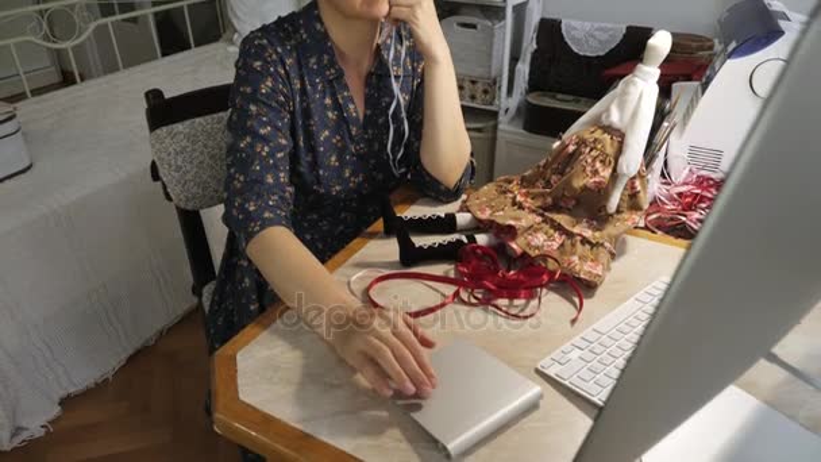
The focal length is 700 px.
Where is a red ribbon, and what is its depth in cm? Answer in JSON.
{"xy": [486, 283], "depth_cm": 91.8}
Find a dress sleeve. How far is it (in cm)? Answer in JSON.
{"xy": [258, 143], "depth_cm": 101.0}
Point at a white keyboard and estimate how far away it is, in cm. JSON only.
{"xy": [604, 347], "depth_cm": 82.2}
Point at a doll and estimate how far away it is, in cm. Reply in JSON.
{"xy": [561, 188], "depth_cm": 101.3}
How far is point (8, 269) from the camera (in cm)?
149.8
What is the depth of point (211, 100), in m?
1.25
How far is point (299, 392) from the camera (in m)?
0.78
